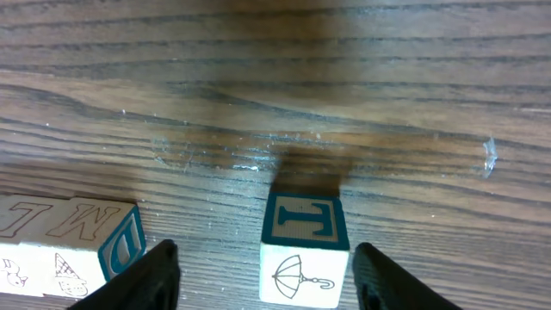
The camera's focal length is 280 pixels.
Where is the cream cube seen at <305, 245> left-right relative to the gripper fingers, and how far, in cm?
1.1 centimeters right
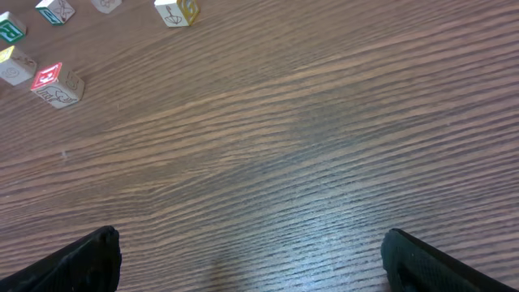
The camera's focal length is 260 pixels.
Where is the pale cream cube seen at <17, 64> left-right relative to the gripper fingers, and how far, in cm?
29.6 centimeters left
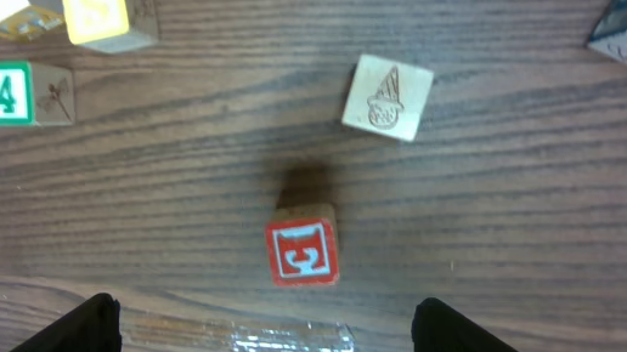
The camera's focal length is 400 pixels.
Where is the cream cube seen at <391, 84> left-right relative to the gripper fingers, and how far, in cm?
4.6 centimeters right
